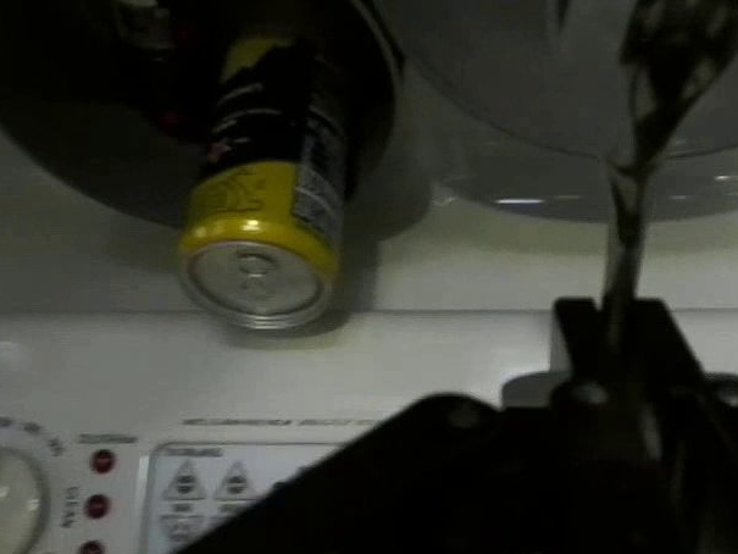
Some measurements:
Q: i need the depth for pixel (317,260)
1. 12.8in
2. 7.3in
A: 1
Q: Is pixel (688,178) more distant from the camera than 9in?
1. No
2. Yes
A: 2
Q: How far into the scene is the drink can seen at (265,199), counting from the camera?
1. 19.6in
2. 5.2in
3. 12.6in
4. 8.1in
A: 3
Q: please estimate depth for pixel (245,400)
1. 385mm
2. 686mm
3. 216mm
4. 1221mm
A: 1
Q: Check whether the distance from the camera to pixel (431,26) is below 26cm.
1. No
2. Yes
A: 1
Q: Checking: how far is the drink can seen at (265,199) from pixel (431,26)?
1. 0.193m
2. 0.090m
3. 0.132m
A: 2
